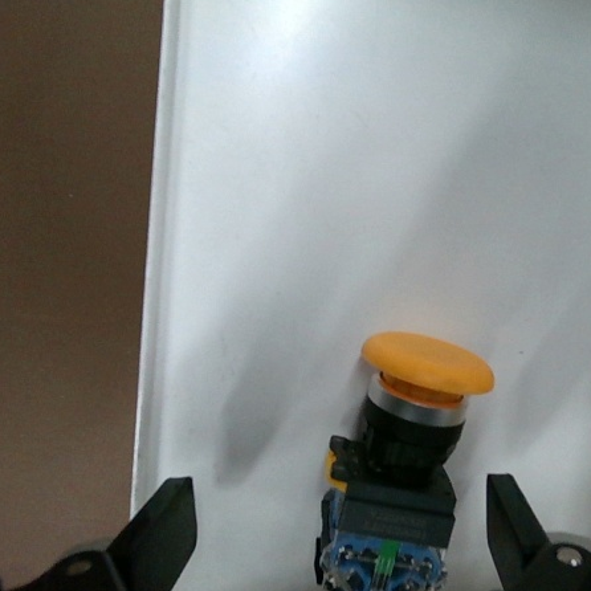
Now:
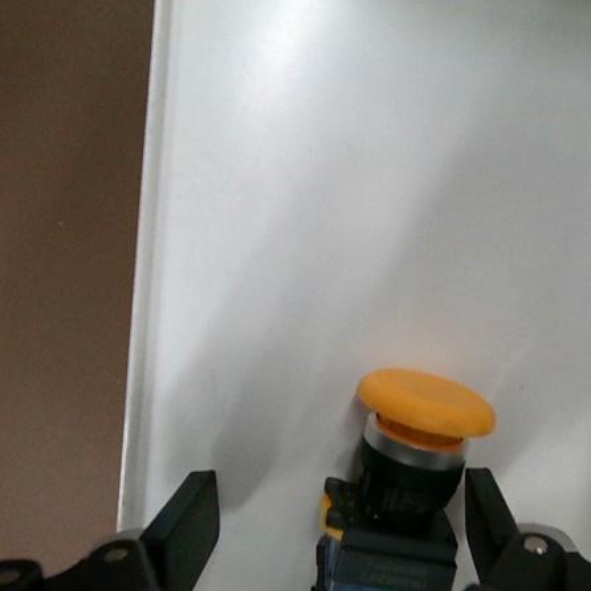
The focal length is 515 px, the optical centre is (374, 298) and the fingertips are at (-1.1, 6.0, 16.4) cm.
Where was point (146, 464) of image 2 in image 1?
[159, 422]
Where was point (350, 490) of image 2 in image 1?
[354, 448]
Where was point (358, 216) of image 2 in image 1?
[367, 184]
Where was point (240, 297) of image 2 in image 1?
[250, 262]
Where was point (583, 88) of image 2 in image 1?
[590, 65]
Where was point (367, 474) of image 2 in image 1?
[370, 430]
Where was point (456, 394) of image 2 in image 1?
[457, 355]
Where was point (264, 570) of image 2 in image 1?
[271, 522]
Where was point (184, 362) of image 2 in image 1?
[196, 324]
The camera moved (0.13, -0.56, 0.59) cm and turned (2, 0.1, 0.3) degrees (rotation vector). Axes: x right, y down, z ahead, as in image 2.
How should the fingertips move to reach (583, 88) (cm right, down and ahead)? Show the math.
In image 1: (590, 65)
Lens distortion: small
Without the rotation = (590, 65) rotated by (-2, -0.1, -0.3) degrees = (585, 85)
Disparity in y = 85 - 88 = -3 px, too small to triangulate
Estimated depth ≈ 15.9 cm
Right of the camera = (x - centre x) × depth / focal length = (583 - 374) × 15.9 / 515 = 6.5 cm
Down from the camera = (y - centre y) × depth / focal length = (88 - 298) × 15.9 / 515 = -6.5 cm
Offset = (right, down, depth) - fingertips = (6.5, -6.5, 15.9) - (-1.1, 6.0, 16.4) = (7.6, -12.5, -0.5) cm
Is that point where the fingertips would close? no
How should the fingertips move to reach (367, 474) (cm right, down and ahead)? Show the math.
In image 1: (370, 430)
Lens distortion: small
Without the rotation = (370, 430) rotated by (-2, -0.1, -0.3) degrees = (370, 449)
Disparity in y = 449 - 474 = -25 px
Pixels from centre = 449 - 298 = 151 px
Depth = (focal length × move down - pixels from centre × move ahead) / disparity = (515 × (-0.56) - 151 × 0.59) / (-25) = (-288.4 - 89.09) / (-25) = -377.49 / (-25) = 15.1 cm
Right of the camera = (x - centre x) × depth / focal length = (367 - 374) × 15.1 / 515 = -0.2 cm
Down from the camera = (y - centre y) × depth / focal length = (474 - 298) × 15.1 / 515 = 5.2 cm
Offset = (right, down, depth) - fingertips = (-0.2, 5.2, 15.1) - (-1.1, 6.0, 16.4) = (0.9, -0.8, -1.3) cm
Is that point where the fingertips would close? yes
